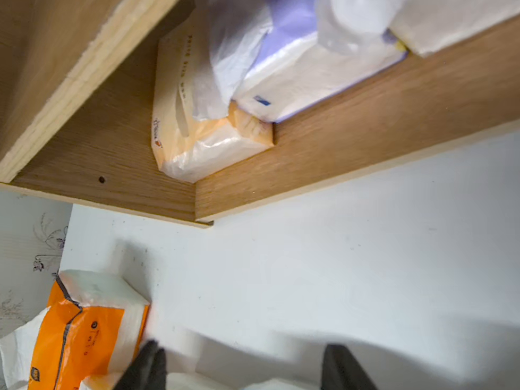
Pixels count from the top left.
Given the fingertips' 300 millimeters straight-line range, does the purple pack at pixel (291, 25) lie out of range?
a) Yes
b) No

b

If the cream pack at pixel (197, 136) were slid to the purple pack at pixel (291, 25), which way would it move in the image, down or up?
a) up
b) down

a

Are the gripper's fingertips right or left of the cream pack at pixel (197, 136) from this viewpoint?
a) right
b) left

a

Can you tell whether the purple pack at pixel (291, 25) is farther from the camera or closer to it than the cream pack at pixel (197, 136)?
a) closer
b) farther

a

